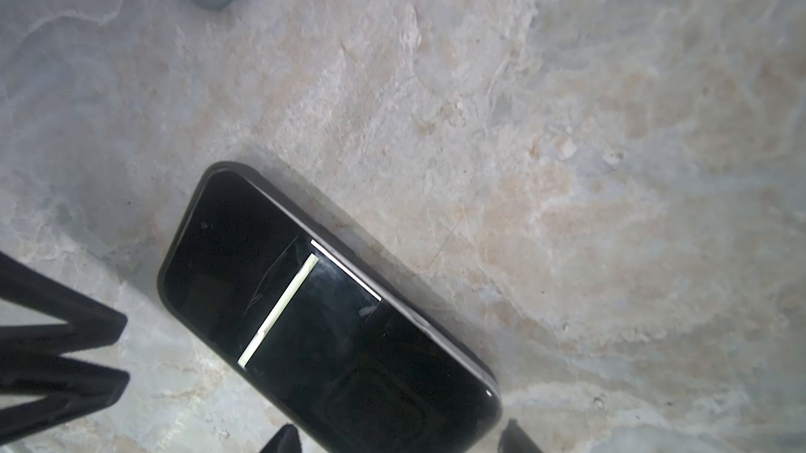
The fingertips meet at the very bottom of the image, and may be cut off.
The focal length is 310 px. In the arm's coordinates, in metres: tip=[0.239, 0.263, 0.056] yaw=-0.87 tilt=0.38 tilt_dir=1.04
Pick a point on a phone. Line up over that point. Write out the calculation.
Phone: at (351, 361)
Where the gripper would land: (406, 390)
Error right in the picture ≈ -0.023 m
Error up in the picture ≈ 0.010 m
Picture right, in the arm's axes = (cos(yaw), sin(yaw)) = (cos(-0.87), sin(-0.87)) = (0.645, -0.764)
Picture up, in the arm's axes = (-sin(yaw), cos(yaw)) = (0.764, 0.645)
Move = error right × picture right + error up × picture up = -0.023 × (0.645, -0.764) + 0.010 × (0.764, 0.645) = (-0.007, 0.024) m
Target = tip + move = (0.239, 0.263) + (-0.007, 0.024) = (0.232, 0.287) m
Length of the move = √((-0.007)² + 0.024²) = 0.025 m
Lined up before the move (within 0.02 m)? 0.025 ≥ 0.02, so no
